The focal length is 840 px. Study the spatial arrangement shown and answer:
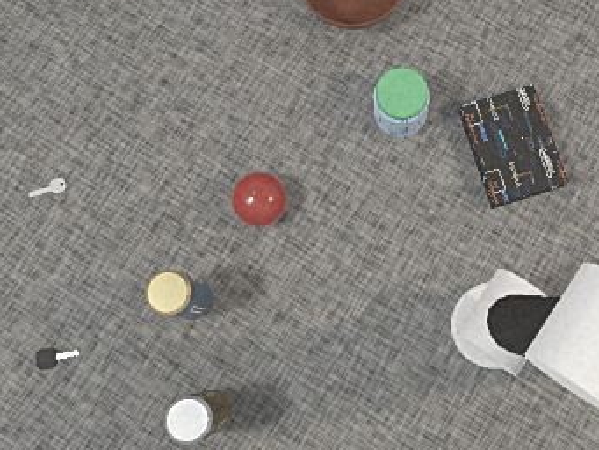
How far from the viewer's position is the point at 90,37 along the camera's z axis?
3.937 feet

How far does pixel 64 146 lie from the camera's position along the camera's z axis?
1180mm

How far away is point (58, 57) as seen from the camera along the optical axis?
3.937ft

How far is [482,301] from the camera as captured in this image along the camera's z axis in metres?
0.94

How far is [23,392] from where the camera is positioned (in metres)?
1.14

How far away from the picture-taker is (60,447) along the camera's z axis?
112.1 centimetres

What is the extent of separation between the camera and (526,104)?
42.88 inches
